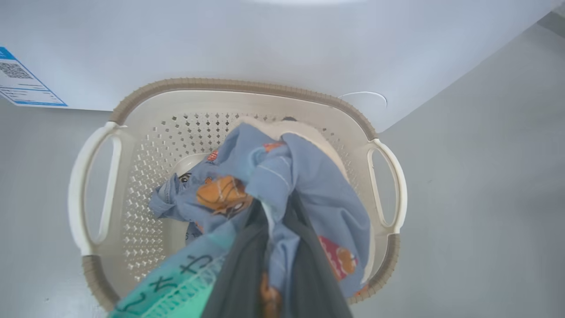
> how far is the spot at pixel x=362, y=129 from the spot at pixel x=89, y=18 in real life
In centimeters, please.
28.7
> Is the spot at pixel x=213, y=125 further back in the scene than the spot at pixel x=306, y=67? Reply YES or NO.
YES.
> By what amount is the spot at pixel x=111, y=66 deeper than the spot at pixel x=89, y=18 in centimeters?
5.2
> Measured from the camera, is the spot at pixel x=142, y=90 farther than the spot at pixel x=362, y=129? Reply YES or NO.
NO.
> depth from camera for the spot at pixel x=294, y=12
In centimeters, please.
18.2
